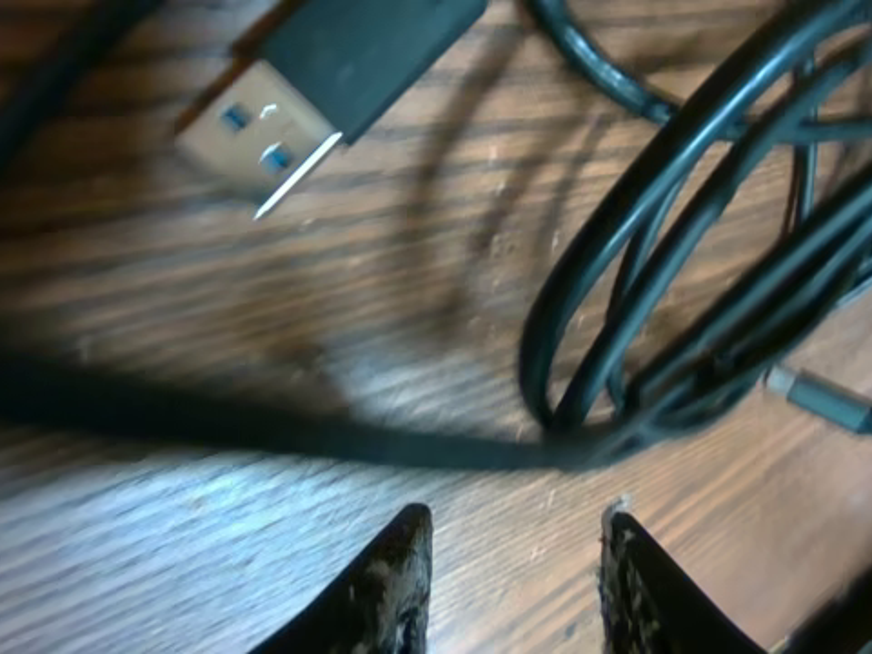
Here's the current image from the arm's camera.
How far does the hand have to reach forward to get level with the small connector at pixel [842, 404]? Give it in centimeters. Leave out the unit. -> 11.0
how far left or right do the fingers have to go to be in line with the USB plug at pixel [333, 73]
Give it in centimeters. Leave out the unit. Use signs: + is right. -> -2.3
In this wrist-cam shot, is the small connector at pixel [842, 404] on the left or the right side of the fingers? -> right
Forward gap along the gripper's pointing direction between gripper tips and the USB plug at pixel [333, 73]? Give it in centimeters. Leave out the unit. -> 1.0
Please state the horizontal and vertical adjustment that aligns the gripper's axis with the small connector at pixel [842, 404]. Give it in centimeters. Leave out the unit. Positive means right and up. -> (11.6, -4.7)
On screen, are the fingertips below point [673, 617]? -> no
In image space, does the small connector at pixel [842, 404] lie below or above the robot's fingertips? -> above
